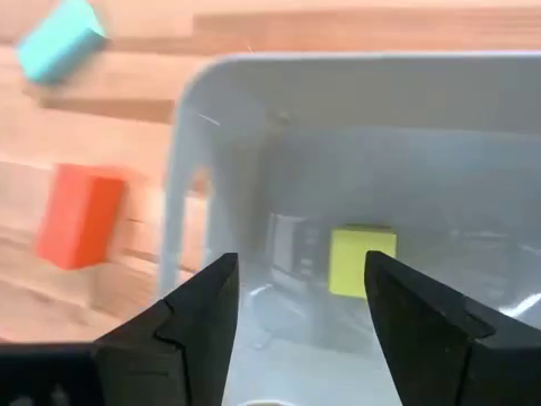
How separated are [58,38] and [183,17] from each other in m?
0.090

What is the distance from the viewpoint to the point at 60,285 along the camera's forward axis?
0.871ft

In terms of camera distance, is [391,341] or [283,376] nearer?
[391,341]

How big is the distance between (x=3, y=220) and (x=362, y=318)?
0.907ft

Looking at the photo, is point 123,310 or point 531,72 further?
point 123,310

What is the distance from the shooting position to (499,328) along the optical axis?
0.203 feet

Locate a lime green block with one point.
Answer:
(362, 259)

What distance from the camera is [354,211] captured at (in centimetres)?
20.1

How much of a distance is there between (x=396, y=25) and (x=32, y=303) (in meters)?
0.312

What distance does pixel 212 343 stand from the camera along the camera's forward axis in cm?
7.5

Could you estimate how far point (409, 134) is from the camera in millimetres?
193

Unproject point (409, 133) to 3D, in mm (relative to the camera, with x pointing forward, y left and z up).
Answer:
(193, -74, 37)

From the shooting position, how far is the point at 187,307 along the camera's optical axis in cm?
7.1

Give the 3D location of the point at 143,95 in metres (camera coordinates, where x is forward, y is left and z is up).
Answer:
(0.246, 0.085, 0.072)

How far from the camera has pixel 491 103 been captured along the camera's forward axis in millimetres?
149

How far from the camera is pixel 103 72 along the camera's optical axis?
10.08 inches

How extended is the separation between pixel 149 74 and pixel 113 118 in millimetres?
40

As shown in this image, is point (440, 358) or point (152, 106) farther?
point (152, 106)
